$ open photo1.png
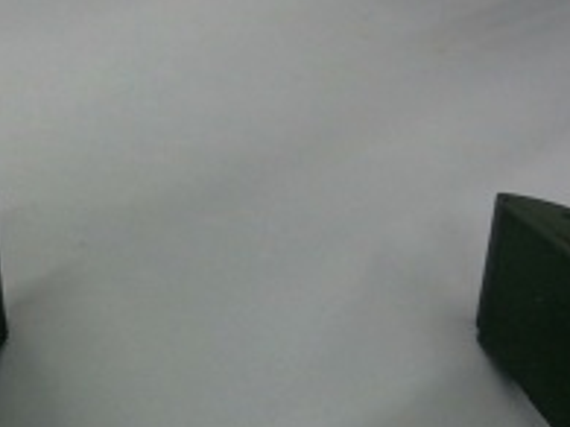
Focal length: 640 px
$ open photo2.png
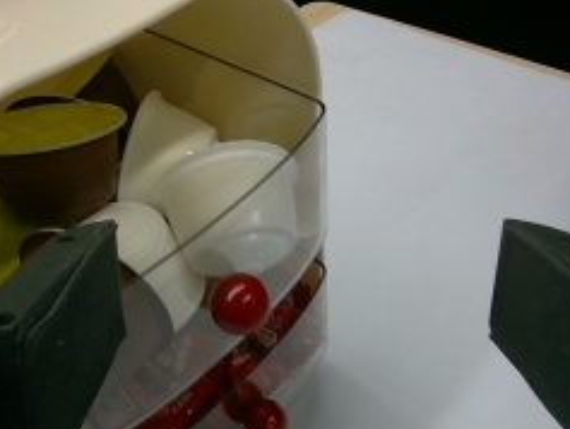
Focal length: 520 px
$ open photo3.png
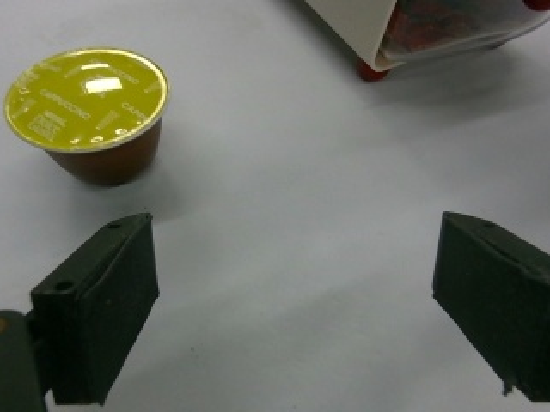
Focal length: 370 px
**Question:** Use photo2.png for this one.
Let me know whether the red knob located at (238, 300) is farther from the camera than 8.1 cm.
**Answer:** yes

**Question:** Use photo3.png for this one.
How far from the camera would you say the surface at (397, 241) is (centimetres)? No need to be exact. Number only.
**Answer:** 15

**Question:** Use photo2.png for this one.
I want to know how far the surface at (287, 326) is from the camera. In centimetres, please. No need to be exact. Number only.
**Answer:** 21

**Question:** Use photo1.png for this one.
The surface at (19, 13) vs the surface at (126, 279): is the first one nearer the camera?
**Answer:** no

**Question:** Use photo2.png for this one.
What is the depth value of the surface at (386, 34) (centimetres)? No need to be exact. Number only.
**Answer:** 54

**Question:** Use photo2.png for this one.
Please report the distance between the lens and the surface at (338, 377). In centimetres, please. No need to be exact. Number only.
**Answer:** 28

